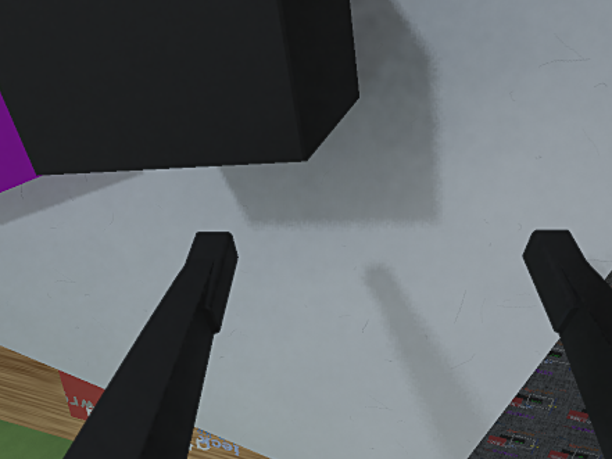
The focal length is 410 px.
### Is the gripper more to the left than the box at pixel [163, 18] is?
nope

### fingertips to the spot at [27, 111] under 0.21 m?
yep

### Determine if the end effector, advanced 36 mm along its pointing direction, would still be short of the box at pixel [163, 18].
nope

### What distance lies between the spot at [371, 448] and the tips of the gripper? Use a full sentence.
The spot at [371, 448] sits 0.228 m from the gripper's fingertips.

